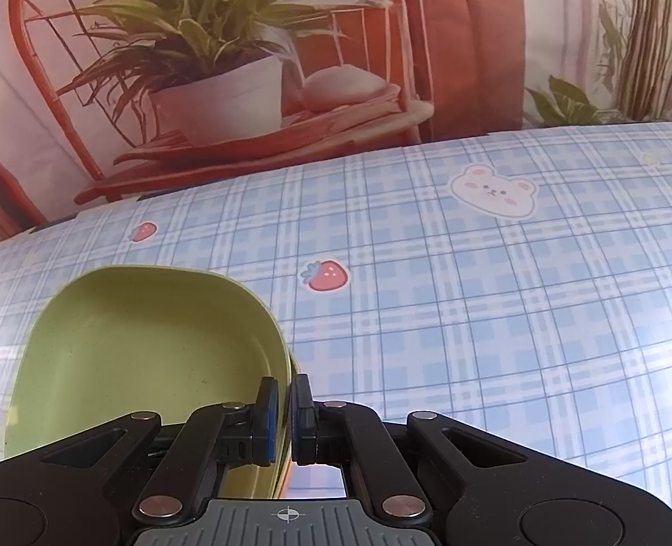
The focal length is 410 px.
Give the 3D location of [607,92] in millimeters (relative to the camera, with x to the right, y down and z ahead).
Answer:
(349, -226, 402)

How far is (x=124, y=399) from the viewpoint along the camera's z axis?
0.169 m

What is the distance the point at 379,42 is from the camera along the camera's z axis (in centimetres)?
37.5

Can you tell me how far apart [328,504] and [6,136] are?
574mm

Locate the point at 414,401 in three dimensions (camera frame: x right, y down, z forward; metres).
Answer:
(0.043, 0.068, 0.212)

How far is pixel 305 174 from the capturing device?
35.3 cm

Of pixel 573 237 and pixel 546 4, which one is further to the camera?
pixel 546 4

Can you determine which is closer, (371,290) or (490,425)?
(490,425)

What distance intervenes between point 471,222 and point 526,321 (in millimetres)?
84

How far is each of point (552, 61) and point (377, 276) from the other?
35.2 cm

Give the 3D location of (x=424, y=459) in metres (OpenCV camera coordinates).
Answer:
(0.019, 0.037, 0.077)

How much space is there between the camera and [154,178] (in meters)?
0.486

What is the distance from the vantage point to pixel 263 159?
0.465 m

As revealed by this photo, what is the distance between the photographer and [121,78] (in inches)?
14.37

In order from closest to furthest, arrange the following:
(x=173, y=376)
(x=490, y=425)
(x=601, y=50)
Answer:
(x=173, y=376)
(x=490, y=425)
(x=601, y=50)

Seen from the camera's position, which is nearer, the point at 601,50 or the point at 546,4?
the point at 546,4

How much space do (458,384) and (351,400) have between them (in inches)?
2.33

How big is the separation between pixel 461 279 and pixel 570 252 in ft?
0.266

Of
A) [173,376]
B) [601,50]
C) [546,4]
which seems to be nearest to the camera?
[173,376]

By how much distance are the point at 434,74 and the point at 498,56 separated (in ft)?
0.257

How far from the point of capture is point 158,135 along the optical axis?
1.427 ft

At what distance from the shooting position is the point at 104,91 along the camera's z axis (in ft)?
1.225

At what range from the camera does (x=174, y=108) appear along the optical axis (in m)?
0.407
